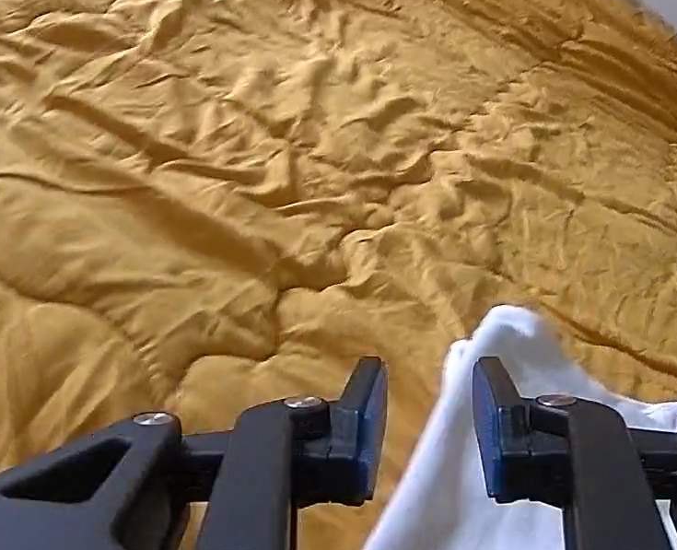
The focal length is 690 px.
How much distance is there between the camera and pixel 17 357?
244mm

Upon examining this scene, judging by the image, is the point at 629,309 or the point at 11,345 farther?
the point at 629,309

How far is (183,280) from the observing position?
0.354 metres

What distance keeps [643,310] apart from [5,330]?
1.826 feet

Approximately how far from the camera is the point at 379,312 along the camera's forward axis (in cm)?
43.2

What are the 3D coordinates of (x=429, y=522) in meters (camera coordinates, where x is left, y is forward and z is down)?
(-0.035, 0.269, 0.102)

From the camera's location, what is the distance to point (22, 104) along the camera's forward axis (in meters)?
0.412

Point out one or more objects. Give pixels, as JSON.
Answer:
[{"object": "white garment", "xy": [472, 479]}]

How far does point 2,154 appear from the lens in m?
0.337

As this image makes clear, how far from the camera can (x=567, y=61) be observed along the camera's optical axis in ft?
4.915

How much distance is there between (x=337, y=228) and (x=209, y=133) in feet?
0.416

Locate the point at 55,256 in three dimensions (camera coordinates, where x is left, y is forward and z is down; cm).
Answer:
(12.7, 29.1, -0.6)

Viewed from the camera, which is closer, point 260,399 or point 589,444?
point 589,444

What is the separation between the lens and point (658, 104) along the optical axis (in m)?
1.500

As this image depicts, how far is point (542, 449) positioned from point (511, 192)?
0.631 meters

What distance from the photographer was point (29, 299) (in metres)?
0.274

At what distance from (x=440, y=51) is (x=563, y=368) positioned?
0.811 m

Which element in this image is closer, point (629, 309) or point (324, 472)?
point (324, 472)
